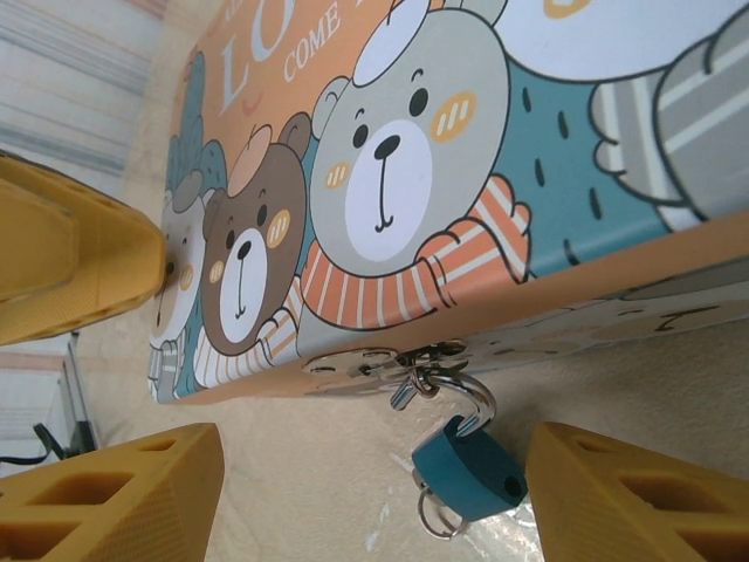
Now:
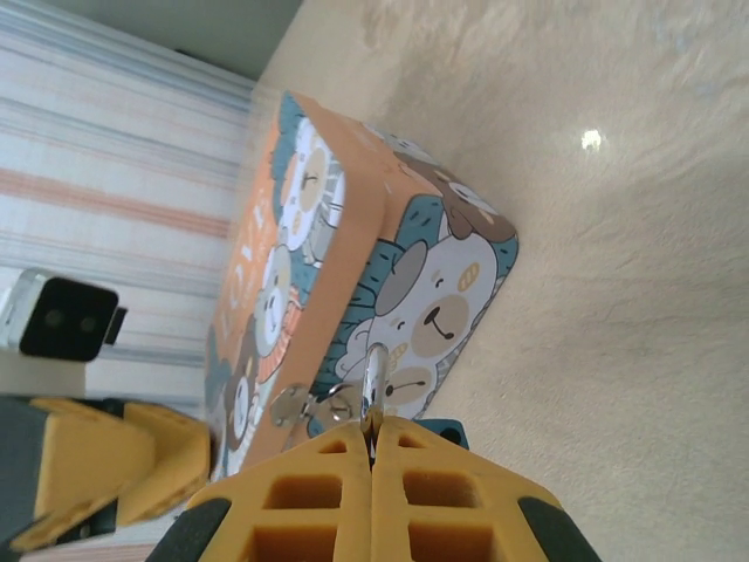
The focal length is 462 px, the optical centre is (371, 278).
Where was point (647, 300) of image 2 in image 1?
out of view
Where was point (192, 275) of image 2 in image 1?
[111, 57]
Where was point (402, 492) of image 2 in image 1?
on the gripper
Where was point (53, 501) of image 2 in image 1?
out of view
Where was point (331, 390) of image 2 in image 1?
moved
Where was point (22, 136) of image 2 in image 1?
out of view
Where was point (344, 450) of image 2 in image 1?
on the gripper
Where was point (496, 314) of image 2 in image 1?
hidden
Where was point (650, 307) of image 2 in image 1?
out of view
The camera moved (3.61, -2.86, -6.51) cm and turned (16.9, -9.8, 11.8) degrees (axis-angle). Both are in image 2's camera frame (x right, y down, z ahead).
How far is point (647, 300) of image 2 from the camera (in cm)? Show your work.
Match in image 1: out of view, so can't triangulate
Depth ≈ 12.2 cm
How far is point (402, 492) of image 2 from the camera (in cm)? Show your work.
Match in image 1: it moves with the camera, so can't triangulate
Depth ≈ 6.6 cm
